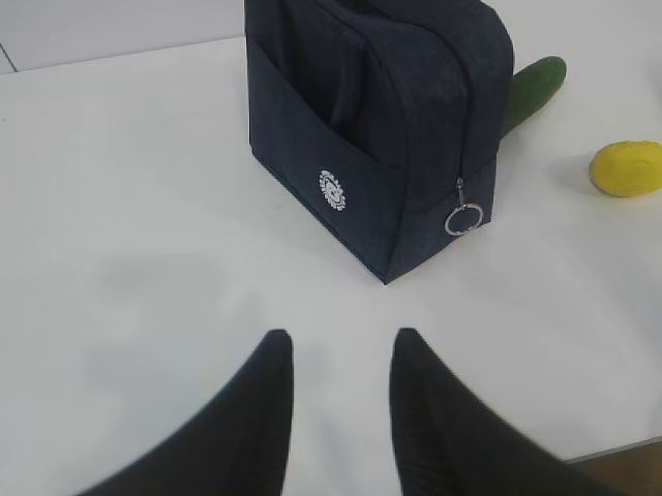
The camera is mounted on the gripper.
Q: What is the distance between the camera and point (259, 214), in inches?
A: 15.9 in.
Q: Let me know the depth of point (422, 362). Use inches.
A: 3.9 in.
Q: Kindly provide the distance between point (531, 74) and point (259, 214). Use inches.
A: 10.4 in.
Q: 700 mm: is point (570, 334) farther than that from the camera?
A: No.
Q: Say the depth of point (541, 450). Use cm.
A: 7.2 cm.
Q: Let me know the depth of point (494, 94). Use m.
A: 0.263 m.
